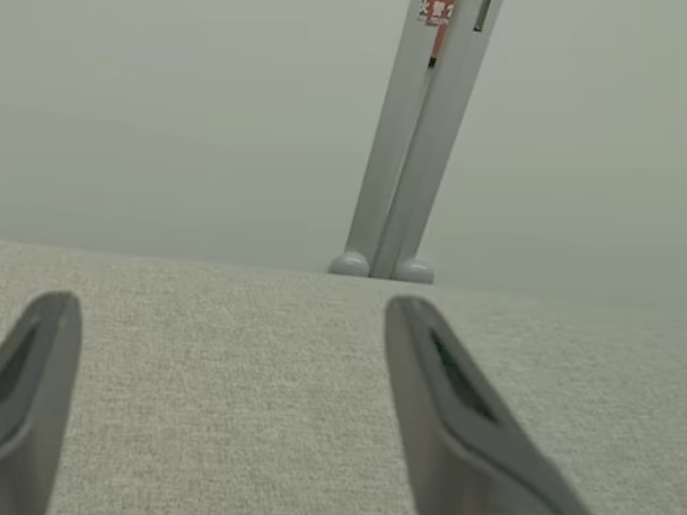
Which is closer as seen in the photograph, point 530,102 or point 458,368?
point 458,368

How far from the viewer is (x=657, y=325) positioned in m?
0.491

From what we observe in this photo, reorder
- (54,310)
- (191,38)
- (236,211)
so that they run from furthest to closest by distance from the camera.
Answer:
1. (236,211)
2. (191,38)
3. (54,310)

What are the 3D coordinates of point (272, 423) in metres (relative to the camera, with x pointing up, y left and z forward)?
(-0.065, 0.028, 0.301)

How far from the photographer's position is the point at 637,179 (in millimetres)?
802

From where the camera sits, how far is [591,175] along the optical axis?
78.9cm

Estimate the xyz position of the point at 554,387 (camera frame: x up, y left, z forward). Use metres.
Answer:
(-0.061, -0.097, 0.380)

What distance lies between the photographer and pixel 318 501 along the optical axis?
10.63 inches

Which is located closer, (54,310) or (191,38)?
(54,310)

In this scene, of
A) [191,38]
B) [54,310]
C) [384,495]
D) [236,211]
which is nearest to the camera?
[54,310]

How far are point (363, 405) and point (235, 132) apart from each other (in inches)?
16.54

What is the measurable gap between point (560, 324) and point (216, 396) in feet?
0.760

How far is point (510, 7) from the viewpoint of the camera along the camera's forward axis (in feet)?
2.279

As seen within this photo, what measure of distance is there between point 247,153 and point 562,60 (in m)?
0.291

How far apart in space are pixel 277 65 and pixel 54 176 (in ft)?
0.746

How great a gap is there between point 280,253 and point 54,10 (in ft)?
1.011

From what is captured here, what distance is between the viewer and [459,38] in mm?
698

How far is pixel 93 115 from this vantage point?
65.9cm

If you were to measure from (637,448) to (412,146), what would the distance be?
43.6 centimetres

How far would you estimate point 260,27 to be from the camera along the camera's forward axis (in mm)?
656

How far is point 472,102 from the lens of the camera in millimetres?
730

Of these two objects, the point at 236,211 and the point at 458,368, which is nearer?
the point at 458,368

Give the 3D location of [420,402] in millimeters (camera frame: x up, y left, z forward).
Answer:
(-17, -9, 92)
